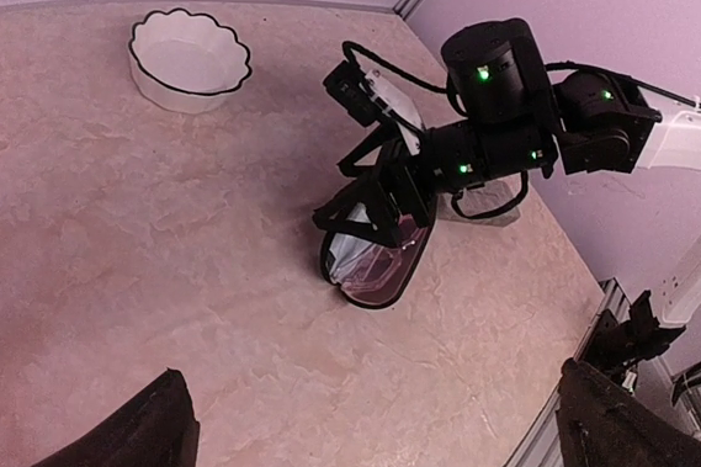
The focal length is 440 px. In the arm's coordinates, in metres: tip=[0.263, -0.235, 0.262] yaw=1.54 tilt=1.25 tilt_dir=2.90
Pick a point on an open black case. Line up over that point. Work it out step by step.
Open black case: at (401, 280)
Going straight down, the gripper lands at: (185, 451)
Gap right in the image ≈ 0.161 m
Gap up in the image ≈ 0.173 m
Image right, in the arm's axes = (cos(yaw), sin(yaw)) = (cos(1.54), sin(1.54)) = (0.031, 1.000)
Image up, in the arm's axes = (-sin(yaw), cos(yaw)) = (-1.000, 0.031)
Move = gap right · image right + gap up · image up = 0.161 · (0.031, 1.000) + 0.173 · (-1.000, 0.031) = (-0.168, 0.166) m
New position = tip + move = (0.263, -0.235) + (-0.168, 0.166) = (0.095, -0.069) m
Distance to move = √((-0.168)² + 0.166²) = 0.236 m
Already lined up (within 0.02 m)? 0.236 ≥ 0.02, so no
